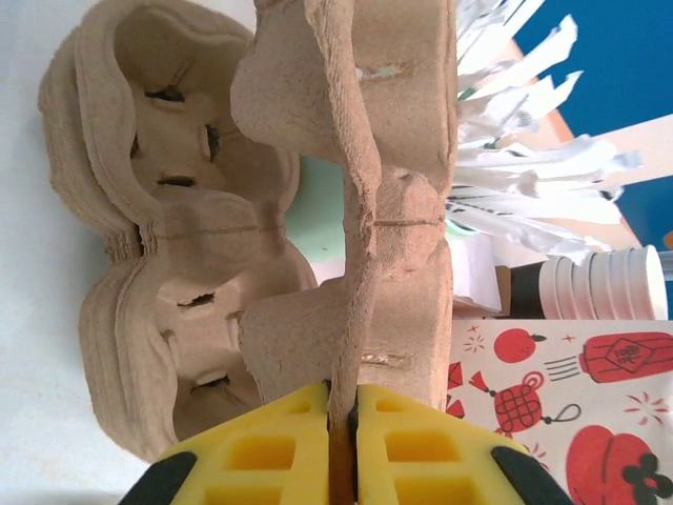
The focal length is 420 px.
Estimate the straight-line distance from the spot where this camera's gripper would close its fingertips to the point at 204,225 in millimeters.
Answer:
117

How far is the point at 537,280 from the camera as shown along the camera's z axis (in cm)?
45.7

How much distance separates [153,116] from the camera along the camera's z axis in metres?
0.21

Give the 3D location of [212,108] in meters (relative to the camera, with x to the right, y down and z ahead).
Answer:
(-0.068, -0.079, 0.227)

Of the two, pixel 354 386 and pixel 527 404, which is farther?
pixel 527 404

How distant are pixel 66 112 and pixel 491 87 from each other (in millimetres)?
215

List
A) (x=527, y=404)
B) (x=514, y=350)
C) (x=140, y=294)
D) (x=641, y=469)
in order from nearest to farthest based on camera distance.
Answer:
(x=140, y=294), (x=641, y=469), (x=527, y=404), (x=514, y=350)

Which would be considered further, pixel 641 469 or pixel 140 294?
pixel 641 469

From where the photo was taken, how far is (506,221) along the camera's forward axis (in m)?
0.23

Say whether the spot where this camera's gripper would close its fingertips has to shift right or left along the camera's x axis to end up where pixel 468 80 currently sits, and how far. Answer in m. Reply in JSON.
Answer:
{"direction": "right", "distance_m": 0.070}

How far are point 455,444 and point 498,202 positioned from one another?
0.20 m

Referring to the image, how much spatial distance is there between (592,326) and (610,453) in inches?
3.88

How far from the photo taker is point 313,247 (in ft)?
0.91

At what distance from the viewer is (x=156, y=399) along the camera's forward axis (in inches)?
6.22

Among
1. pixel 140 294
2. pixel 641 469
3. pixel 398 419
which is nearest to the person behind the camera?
pixel 398 419

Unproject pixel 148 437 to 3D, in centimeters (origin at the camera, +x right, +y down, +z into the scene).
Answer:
(-7.2, 7.1, 15.7)

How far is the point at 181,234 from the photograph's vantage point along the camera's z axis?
0.579 feet

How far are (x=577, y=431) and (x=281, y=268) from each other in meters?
0.23

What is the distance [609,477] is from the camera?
0.820 feet

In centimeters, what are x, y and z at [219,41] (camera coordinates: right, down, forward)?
(-5.7, -10.2, 19.8)

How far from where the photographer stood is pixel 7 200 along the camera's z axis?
21.0 centimetres

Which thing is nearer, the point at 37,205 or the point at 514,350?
the point at 37,205

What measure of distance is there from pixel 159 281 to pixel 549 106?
0.24 meters

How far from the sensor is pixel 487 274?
0.47m

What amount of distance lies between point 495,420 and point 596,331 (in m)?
0.10

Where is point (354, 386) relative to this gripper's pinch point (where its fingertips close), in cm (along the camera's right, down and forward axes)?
(0.2, -1.0, -1.7)

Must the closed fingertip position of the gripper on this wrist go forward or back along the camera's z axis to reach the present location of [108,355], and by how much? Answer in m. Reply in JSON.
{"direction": "forward", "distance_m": 0.076}
